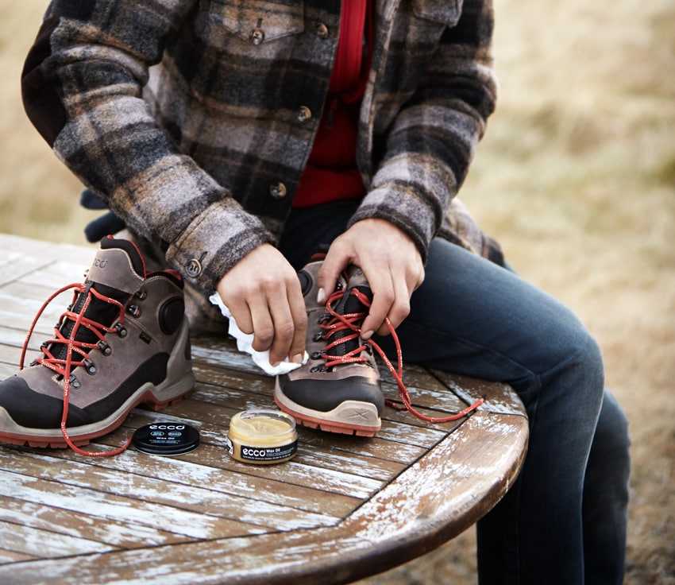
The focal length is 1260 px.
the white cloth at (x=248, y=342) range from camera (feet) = 4.8
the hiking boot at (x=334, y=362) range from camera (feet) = 4.6
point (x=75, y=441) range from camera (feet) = 4.4
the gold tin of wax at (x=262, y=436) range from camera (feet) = 4.3
